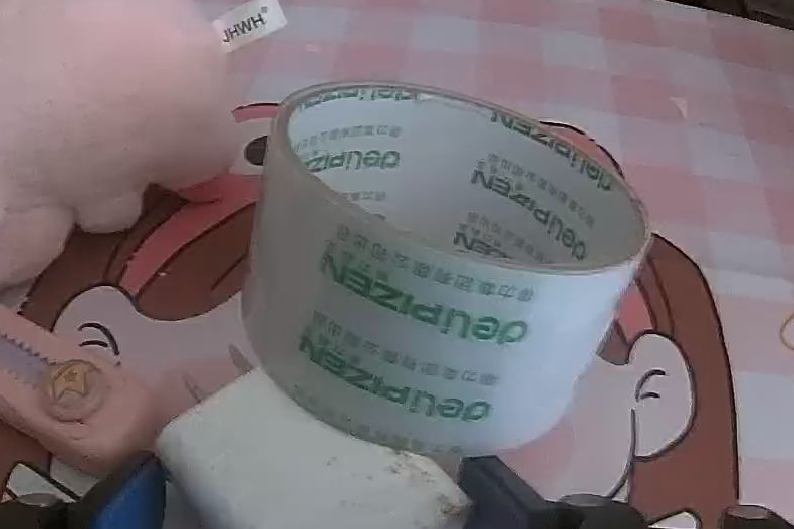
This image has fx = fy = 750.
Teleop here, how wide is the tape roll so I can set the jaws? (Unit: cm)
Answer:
7.0 cm
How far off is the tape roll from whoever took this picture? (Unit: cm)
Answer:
12.0 cm
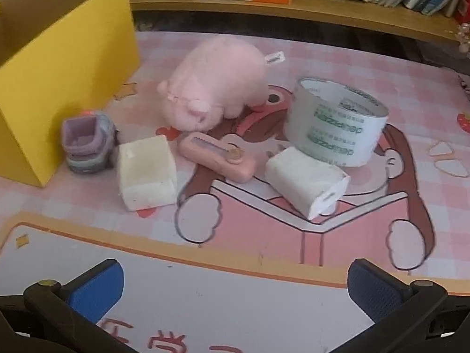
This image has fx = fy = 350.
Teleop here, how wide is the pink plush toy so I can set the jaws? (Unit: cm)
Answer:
7.2 cm
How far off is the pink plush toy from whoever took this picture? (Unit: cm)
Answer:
28.7 cm
